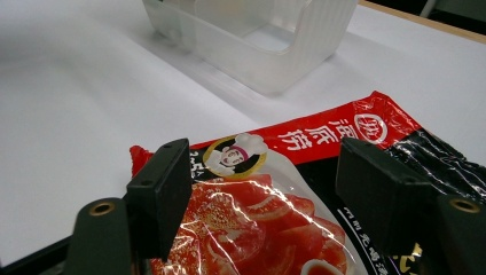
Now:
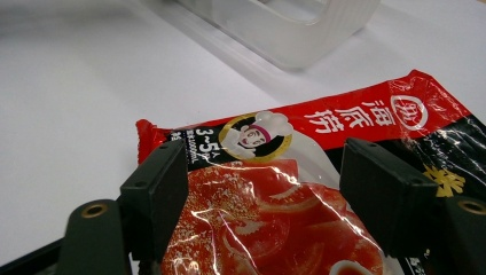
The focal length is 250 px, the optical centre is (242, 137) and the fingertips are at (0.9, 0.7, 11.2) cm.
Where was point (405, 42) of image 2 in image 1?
[370, 66]
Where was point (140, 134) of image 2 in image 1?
[133, 159]
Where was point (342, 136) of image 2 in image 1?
[310, 152]
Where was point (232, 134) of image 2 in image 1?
[214, 155]
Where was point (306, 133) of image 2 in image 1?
[279, 151]
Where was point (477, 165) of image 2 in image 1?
[428, 171]
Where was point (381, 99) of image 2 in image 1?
[345, 117]
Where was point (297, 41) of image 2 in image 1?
[272, 70]
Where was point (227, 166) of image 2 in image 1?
[210, 183]
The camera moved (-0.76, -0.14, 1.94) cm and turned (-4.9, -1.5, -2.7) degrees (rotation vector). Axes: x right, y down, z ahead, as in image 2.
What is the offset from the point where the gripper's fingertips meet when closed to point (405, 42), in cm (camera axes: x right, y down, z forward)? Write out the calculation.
Same point in image 1: (370, 66)
Lens distortion: small
With the camera's turn undone = (370, 66) rotated by (4.9, 1.5, 2.7) degrees = (386, 48)
Parallax in x = 386 - 405 = -19 px
Pixels from centre = 386 - 242 = 144 px
Depth = (focal length × move right - pixels from centre × move ahead) / parallax = (250 × (-0.76) - 144 × 1.94) / (-19) = (-190 - 279.36) / (-19) = -469.36 / (-19) = 24.7 cm
Right of the camera ≈ 16.3 cm
Down from the camera ≈ -9.4 cm
Offset = (right, down, depth) - fingertips = (16.3, -9.4, 24.7) - (0.9, 0.7, 11.2) = (15.4, -10.1, 13.5) cm
Is that point where the fingertips would close? no
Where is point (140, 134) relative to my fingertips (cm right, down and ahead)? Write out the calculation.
Same point in image 1: (133, 159)
Lens distortion: small
With the camera's turn undone = (133, 159) rotated by (4.9, 1.5, 2.7) degrees = (141, 133)
Parallax in x = 141 - 140 = 1 px, too small to triangulate
Depth by eye ≈ 13.4 cm
Right of the camera = (x - centre x) × depth / focal length = (140 - 242) × 13.4 / 250 = -5.5 cm
Down from the camera = (y - centre y) × depth / focal length = (134 - 137) × 13.4 / 250 = -0.2 cm
Offset = (right, down, depth) - fingertips = (-5.5, -0.2, 13.4) - (0.9, 0.7, 11.2) = (-6.4, -0.9, 2.2) cm
Is that point where the fingertips would close? no
